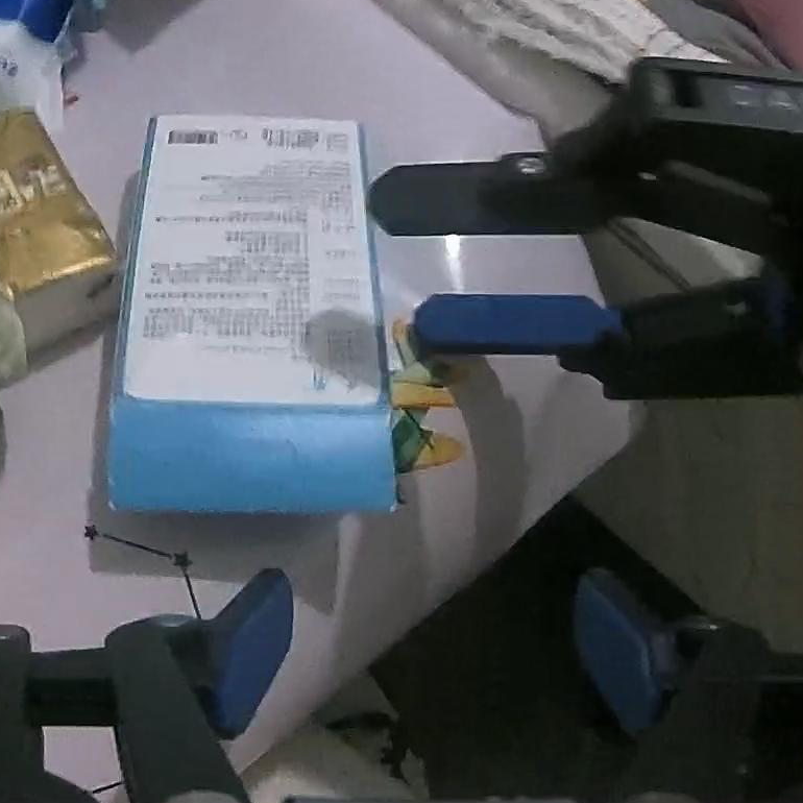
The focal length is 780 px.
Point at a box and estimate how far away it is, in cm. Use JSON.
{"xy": [250, 298], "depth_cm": 18.6}
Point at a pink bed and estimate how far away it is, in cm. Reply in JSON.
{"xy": [511, 38], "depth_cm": 30.6}
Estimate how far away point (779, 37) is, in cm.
36.7
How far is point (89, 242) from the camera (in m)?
0.18
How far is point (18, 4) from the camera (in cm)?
20.2
